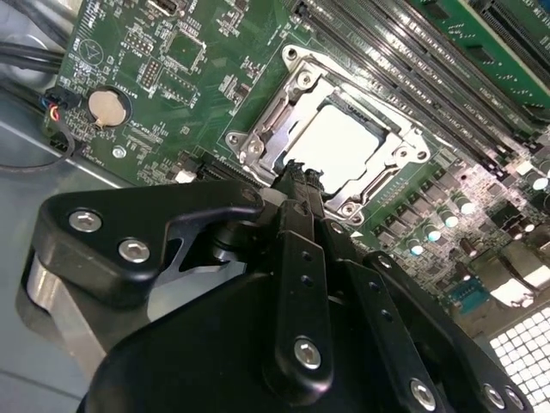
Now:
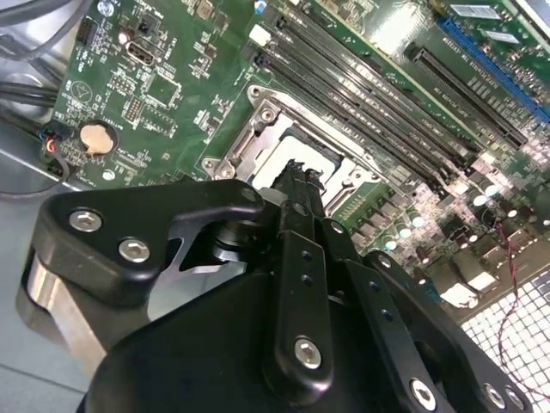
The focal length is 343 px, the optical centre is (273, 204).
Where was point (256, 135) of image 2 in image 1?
[291, 104]
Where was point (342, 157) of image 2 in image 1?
[387, 131]
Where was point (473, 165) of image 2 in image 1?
[538, 141]
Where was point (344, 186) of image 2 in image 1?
[386, 166]
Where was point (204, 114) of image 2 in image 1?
[231, 80]
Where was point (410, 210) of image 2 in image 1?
[457, 196]
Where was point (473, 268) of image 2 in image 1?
[529, 262]
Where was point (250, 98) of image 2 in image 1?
[285, 61]
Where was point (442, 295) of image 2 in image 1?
[492, 293]
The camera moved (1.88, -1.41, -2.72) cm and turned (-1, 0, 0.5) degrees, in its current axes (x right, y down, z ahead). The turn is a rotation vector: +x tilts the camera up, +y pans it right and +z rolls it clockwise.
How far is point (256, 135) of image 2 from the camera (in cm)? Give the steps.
Same point in image 1: (291, 104)
Lens distortion: small
Corrected for the turn = (291, 104) rotated by (1, 0, -0.5) degrees = (290, 97)
Shift in y = 97 - 135 = -38 px
Pixels from centre = 97 - 204 = -107 px
Depth = (focal length · move down - pixels from centre · move ahead) / shift = (343 · (-1.41) - (-107) · (-2.72)) / (-38) = (-483.63 - 291.04) / (-38) = -774.67 / (-38) = 20.4 cm
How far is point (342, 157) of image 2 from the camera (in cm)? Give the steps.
Same point in image 1: (387, 131)
Lens distortion: small
Corrected for the turn = (387, 131) rotated by (1, 0, -0.5) degrees = (387, 124)
Shift in x = 387 - 342 = 45 px
Pixels from centre = 387 - 273 = 114 px
Depth = (focal length · move right - pixels from centre · move ahead) / shift = (343 · 1.88 - 114 · (-2.72)) / 45 = (644.84 - (-310.08)) / 45 = 954.92 / 45 = 21.2 cm
